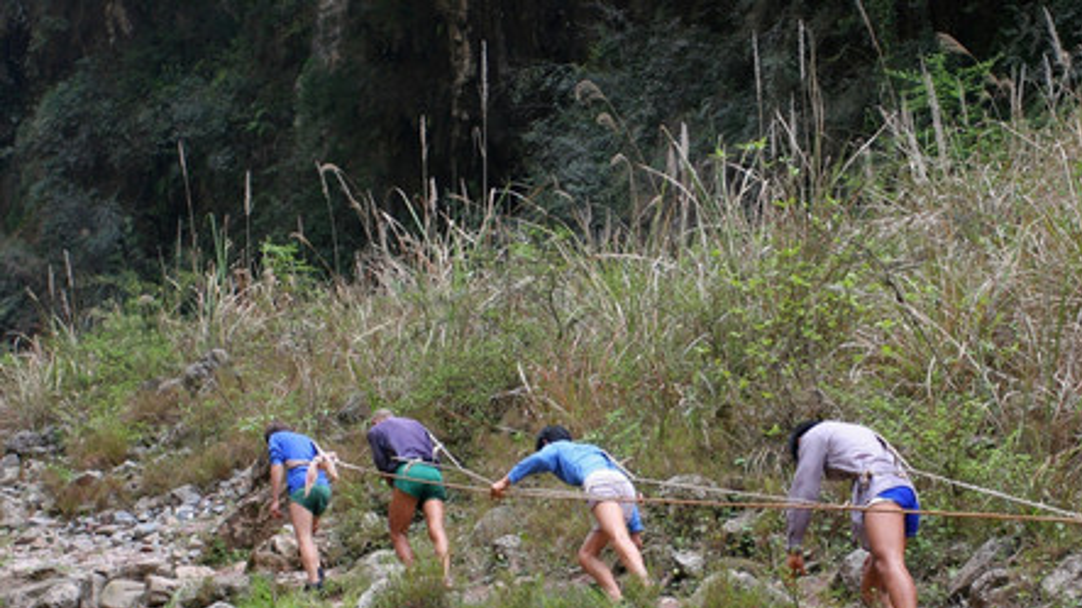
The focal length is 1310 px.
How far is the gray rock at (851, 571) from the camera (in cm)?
736.9
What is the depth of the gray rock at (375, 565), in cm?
957.8
